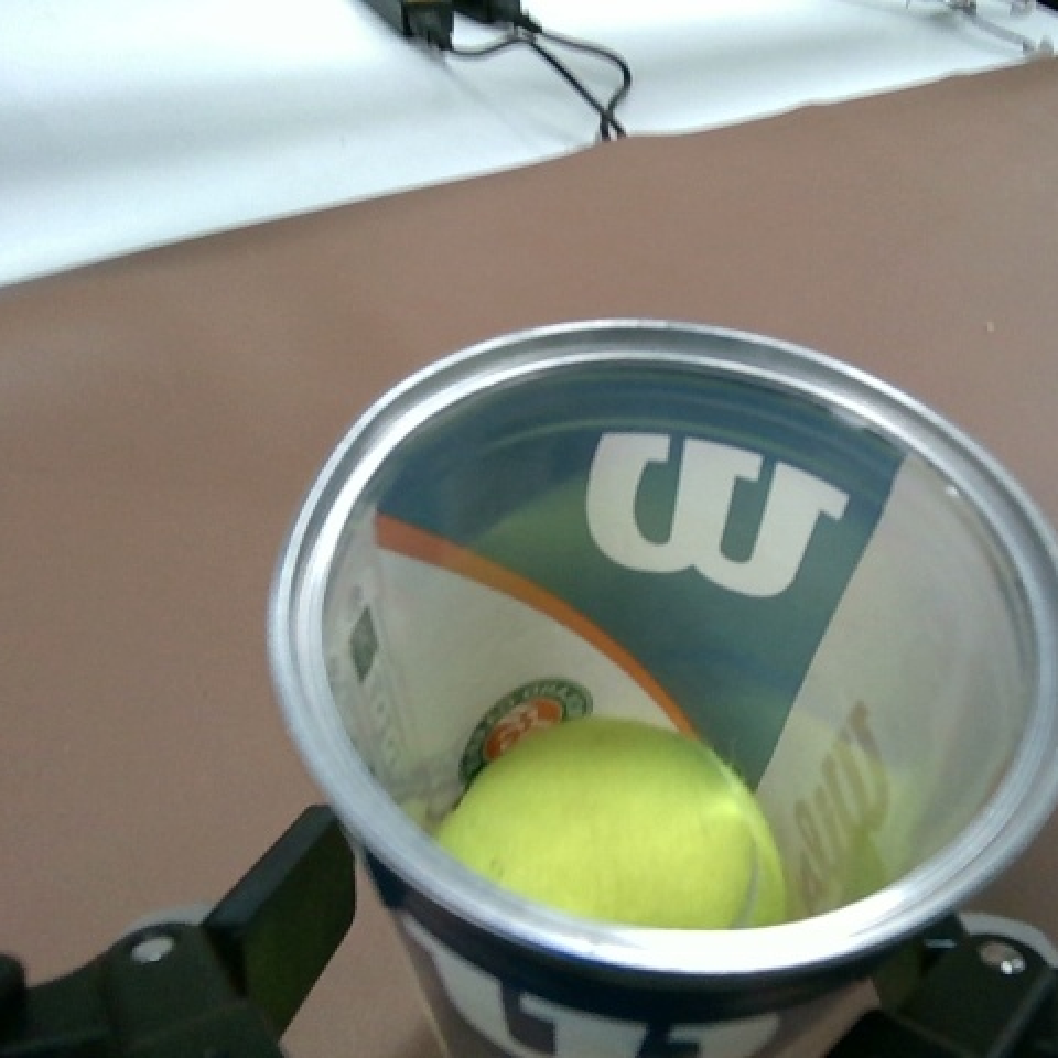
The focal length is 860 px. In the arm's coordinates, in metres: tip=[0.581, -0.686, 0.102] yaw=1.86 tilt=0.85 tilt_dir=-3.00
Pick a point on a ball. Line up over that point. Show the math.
Ball: pixel (611, 821)
Spot straight below the gripper: (605, 861)
Offset right in the picture ≈ 0.000 m
Offset up in the picture ≈ 0.003 m
Picture right, in the arm's axes = (cos(yaw), sin(yaw)) = (cos(1.86), sin(1.86)) = (-0.285, 0.958)
Picture up, in the arm's axes = (-sin(yaw), cos(yaw)) = (-0.958, -0.285)
Move = offset right × picture right + offset up × picture up = 0.000 × (-0.285, 0.958) + 0.003 × (-0.958, -0.285) = (-0.003, -0.001) m
New position = tip + move = (0.581, -0.686) + (-0.003, -0.001) = (0.578, -0.687) m
Length of the move = √((-0.003)² + (-0.001)²) = 0.003 m
Lined up to begin with (within 0.02 m)? 0.003 < 0.02, so yes
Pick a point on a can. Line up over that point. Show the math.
Can: pixel (677, 578)
Spot straight below the gripper: (605, 861)
Offset right in the picture ≈ 0.011 m
Offset up in the picture ≈ 0.049 m
Picture right, in the arm's axes = (cos(yaw), sin(yaw)) = (cos(1.86), sin(1.86)) = (-0.285, 0.958)
Picture up, in the arm's axes = (-sin(yaw), cos(yaw)) = (-0.958, -0.285)
Move = offset right × picture right + offset up × picture up = 0.011 × (-0.285, 0.958) + 0.049 × (-0.958, -0.285) = (-0.050, -0.003) m
New position = tip + move = (0.581, -0.686) + (-0.050, -0.003) = (0.531, -0.689) m
Length of the move = √((-0.050)² + (-0.003)²) = 0.050 m
Lined up to begin with (within 0.02 m)? 0.050 ≥ 0.02, so no
